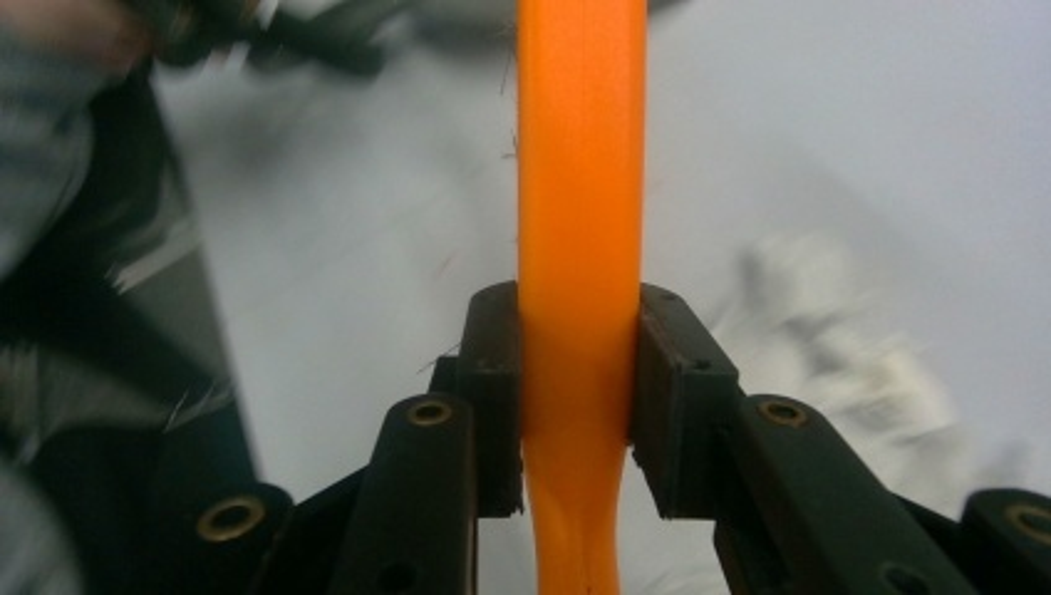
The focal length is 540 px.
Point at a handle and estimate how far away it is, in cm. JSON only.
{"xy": [583, 187], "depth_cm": 8.7}
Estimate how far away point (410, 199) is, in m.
0.285
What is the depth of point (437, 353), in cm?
24.4
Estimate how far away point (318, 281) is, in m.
0.276
